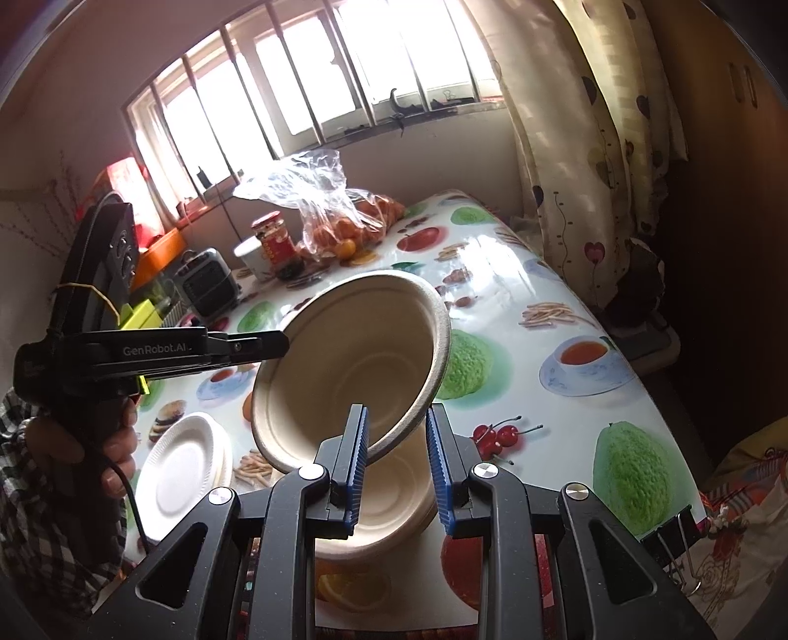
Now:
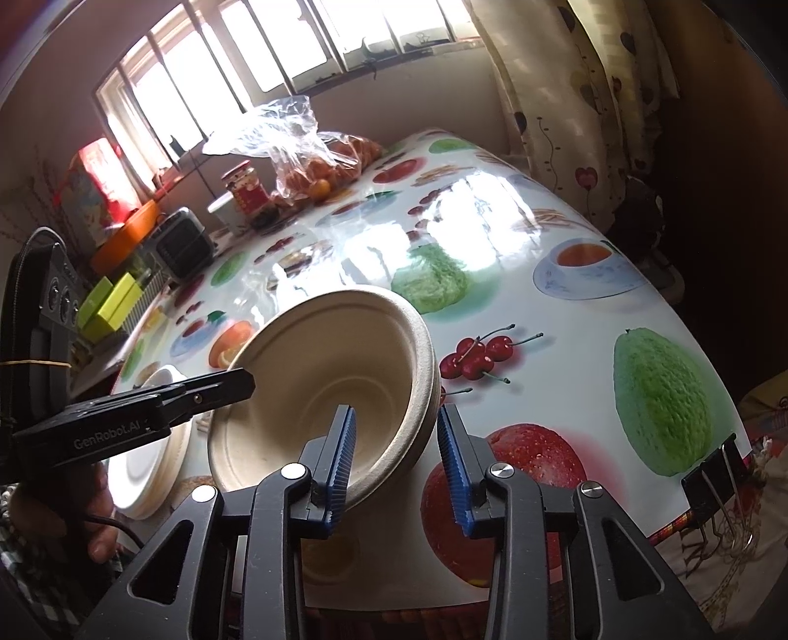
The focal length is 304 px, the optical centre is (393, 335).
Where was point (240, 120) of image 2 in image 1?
[270, 165]
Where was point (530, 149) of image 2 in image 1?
[544, 223]
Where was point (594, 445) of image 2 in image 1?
hidden
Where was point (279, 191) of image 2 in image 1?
[305, 244]
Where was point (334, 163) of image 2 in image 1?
[361, 224]
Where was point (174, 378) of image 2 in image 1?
[212, 429]
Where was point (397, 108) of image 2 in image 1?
[420, 167]
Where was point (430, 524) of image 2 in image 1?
[447, 567]
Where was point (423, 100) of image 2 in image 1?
[445, 160]
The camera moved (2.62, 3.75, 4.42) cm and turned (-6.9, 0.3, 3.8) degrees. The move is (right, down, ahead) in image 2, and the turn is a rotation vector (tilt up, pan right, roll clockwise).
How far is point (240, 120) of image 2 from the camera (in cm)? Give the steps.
Match in image 1: (270, 165)
Lens distortion: too large to triangulate
Estimated depth ≈ 45.2 cm
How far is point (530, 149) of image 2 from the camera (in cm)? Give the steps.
Match in image 1: (544, 223)
Lens distortion: too large to triangulate
Estimated depth ≈ 41.7 cm
